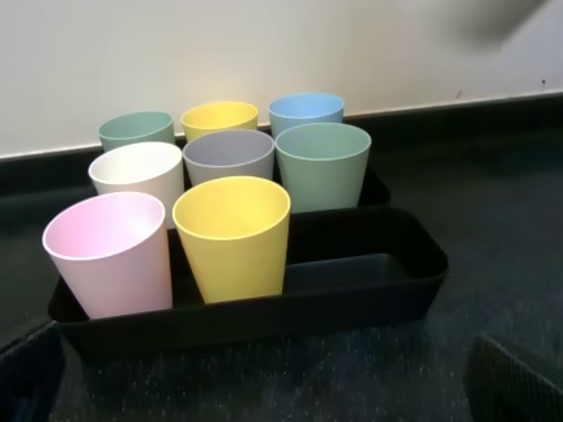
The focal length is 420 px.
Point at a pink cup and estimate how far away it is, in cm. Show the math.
Location: (103, 238)
Endpoints: (100, 196), (117, 315)
Size in pixels = √((117 - 100)² + (315 - 196)²) = 120 px
Real size ≈ 7.9 cm
Depth = focal length · real size / size in pixels = 420 · 7.9 / 120 = 27.6 cm
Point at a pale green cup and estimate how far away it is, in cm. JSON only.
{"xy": [321, 148], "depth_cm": 37.4}
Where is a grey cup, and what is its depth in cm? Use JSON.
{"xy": [229, 153], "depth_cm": 37.6}
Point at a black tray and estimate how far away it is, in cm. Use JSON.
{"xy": [369, 263], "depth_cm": 34.1}
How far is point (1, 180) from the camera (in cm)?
47.9
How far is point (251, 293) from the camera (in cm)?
26.7
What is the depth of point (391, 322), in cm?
28.7
